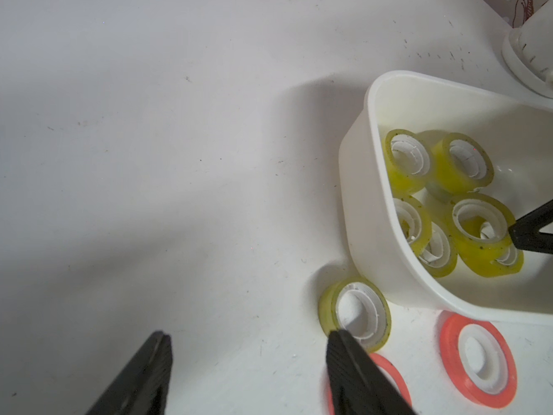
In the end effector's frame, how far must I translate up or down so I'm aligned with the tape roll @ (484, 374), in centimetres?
down: 11.4cm

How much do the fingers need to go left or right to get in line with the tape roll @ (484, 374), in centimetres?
right: 16.5cm

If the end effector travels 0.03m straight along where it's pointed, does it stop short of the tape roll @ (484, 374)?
yes

